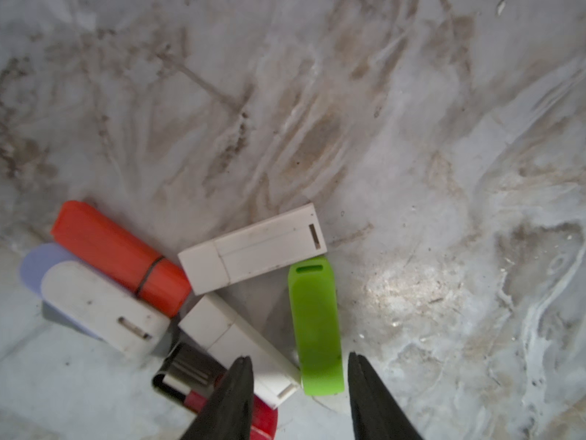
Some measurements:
Let me know the depth of the spot at x=203, y=214. [cm] Roughly is fine. Reply in plain English.
Close to 10 cm.
Compared with the spot at x=297, y=325, is the spot at x=43, y=363 closer to the camera? Answer yes or no.
no
What distance separates the spot at x=297, y=325 from the spot at x=544, y=26? [cm] Roughly is fine. Reply in plain English.
roughly 13 cm
What's the depth of the spot at x=544, y=26 in this frame? [cm] Roughly is fine. Reply in plain English.
It's 8 cm away.
please estimate depth for the spot at x=279, y=223
[cm] Roughly is fine. Reply in plain English.
Approximately 9 cm.
Compute the norm of the vector from the spot at x=351, y=53 to the spot at x=279, y=223. [cm] Roughly is fine. Reply in plain English.
About 6 cm, straight-line.
The spot at x=43, y=363 is how far from the spot at x=203, y=214? [cm] Roughly is fine. Reply in plain English.
About 11 cm apart.
